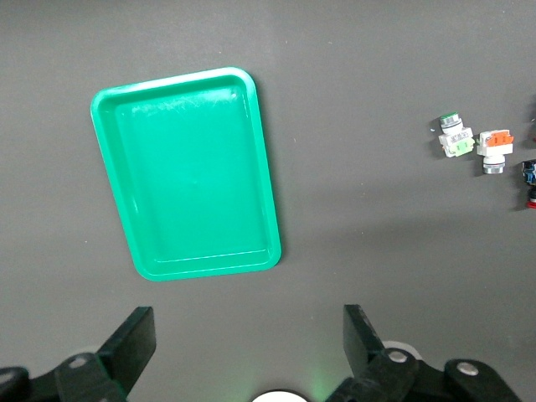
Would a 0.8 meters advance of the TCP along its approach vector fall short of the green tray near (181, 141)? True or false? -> false
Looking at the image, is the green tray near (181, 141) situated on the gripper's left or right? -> left
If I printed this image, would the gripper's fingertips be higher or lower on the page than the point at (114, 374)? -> higher
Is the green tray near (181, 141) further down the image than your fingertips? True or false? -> false
